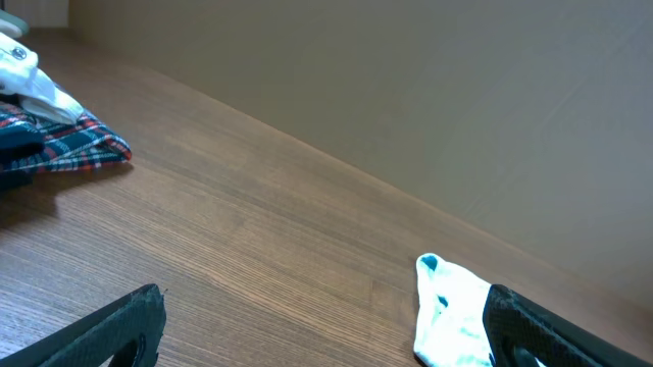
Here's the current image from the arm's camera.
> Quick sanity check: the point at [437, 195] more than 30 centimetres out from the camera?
yes
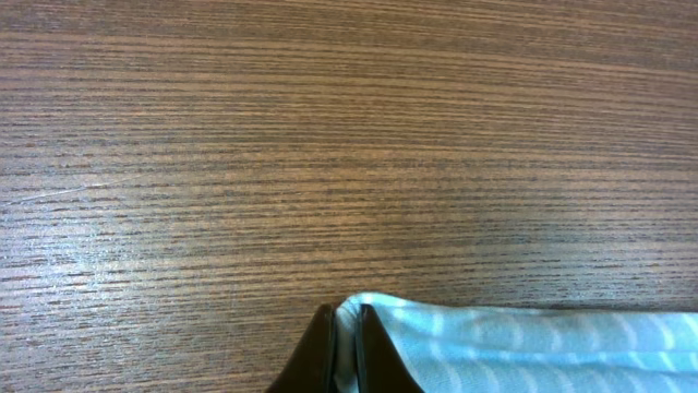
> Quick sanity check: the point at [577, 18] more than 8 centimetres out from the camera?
yes
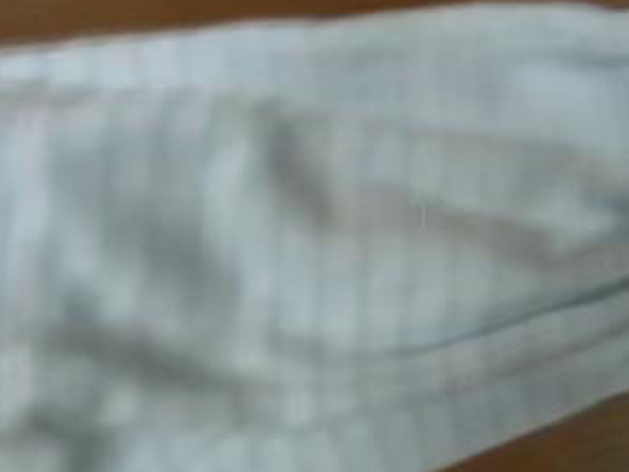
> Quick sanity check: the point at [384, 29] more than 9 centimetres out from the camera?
yes
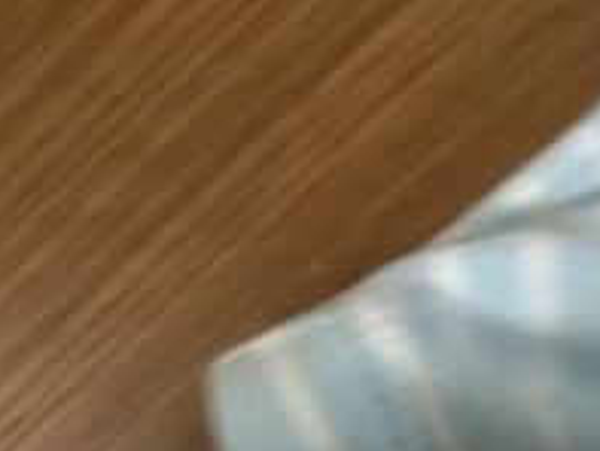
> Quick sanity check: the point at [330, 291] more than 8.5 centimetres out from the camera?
yes
